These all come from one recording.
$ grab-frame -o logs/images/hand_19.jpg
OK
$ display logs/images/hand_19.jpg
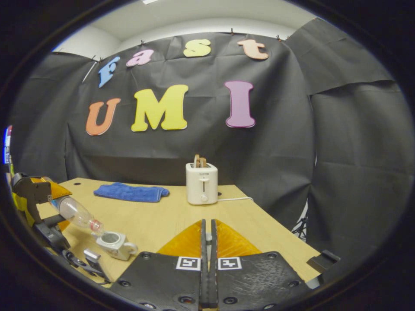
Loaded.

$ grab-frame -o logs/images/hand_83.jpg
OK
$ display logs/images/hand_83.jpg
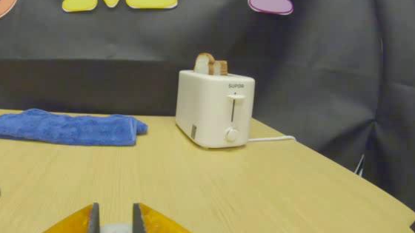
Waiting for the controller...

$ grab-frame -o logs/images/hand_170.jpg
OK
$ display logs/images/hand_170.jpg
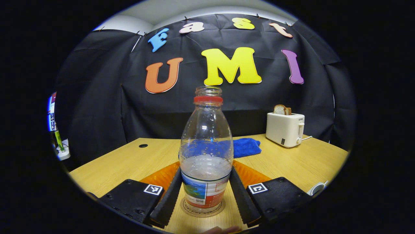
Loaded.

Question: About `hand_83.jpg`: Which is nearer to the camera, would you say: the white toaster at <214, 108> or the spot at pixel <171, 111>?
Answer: white toaster at <214, 108>

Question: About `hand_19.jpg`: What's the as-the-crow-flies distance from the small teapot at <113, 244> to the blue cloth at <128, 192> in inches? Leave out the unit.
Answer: 17.6

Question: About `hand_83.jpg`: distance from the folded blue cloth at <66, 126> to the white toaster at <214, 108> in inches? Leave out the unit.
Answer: 12.7

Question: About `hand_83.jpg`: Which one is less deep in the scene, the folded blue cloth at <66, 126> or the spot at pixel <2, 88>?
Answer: folded blue cloth at <66, 126>

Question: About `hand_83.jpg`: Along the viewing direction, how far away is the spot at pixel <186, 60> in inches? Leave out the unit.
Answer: 26.3

